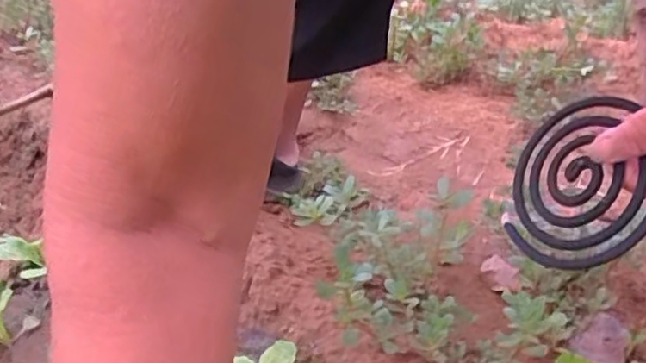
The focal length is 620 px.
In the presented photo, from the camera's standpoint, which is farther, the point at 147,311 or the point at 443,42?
the point at 443,42

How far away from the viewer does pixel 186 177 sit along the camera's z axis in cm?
24.9

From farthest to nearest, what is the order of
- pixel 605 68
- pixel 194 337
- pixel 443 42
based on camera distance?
pixel 443 42 → pixel 605 68 → pixel 194 337

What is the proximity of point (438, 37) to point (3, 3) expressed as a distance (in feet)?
3.34

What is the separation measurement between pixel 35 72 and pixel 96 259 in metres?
0.96

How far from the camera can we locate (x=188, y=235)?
26.9cm

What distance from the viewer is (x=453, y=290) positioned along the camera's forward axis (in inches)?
26.06

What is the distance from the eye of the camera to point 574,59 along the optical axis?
0.97 m

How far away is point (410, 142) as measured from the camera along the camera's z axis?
96.9cm

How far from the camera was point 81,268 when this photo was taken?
9.75 inches

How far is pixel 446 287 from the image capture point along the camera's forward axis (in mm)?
666

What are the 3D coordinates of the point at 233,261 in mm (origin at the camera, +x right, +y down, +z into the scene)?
(-40, 36, 285)

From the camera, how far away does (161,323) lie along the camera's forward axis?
25.4cm

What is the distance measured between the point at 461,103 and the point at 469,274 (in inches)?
16.55

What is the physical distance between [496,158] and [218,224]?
68.3 centimetres

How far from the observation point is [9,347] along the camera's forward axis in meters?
0.66

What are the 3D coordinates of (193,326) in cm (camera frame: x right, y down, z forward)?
(-5.4, 6.1, 26.3)

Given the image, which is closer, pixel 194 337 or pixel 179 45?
pixel 179 45

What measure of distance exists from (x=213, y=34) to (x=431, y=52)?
917mm

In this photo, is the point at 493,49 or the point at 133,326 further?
the point at 493,49

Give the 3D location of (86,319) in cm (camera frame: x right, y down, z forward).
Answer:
(-9.2, 5.4, 24.8)

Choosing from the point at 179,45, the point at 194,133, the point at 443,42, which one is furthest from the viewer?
the point at 443,42

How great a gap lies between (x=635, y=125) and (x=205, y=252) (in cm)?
25.2
